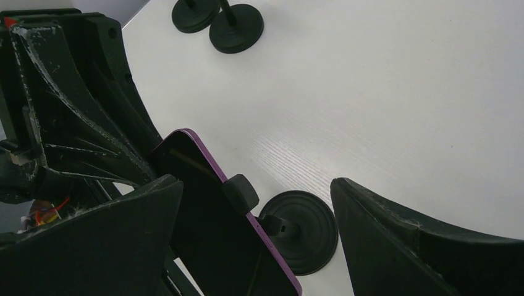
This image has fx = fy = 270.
What left-right shift would put the TCP in line with the purple phone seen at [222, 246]?
Left: 23mm
From where this photo was taken, how far away is the purple phone?
Roughly 185mm
